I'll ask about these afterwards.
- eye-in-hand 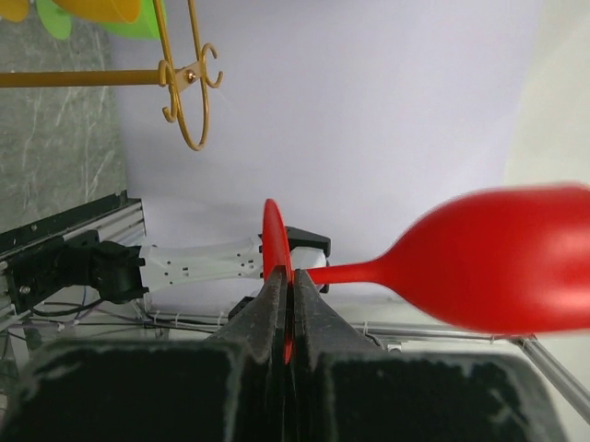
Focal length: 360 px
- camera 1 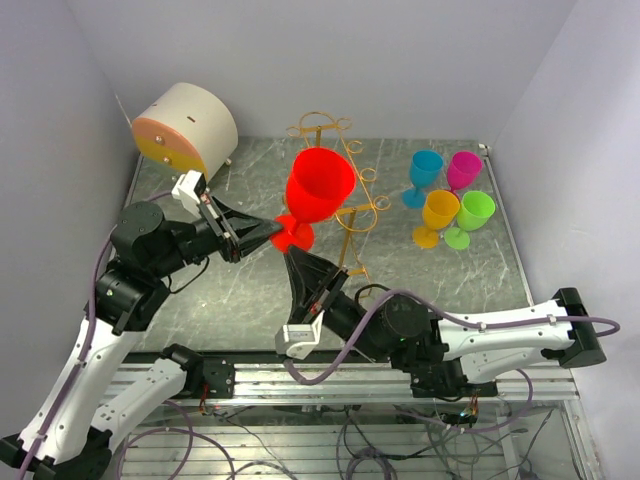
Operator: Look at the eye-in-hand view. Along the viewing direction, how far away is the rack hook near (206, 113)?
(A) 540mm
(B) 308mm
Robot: (B) 308mm
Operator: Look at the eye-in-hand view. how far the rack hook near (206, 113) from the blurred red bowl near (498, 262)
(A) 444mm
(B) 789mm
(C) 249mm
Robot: (C) 249mm
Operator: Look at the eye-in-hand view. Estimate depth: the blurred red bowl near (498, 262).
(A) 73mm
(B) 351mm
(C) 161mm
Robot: (C) 161mm
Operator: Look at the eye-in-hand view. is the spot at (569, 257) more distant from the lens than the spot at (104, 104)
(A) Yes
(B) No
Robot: (B) No
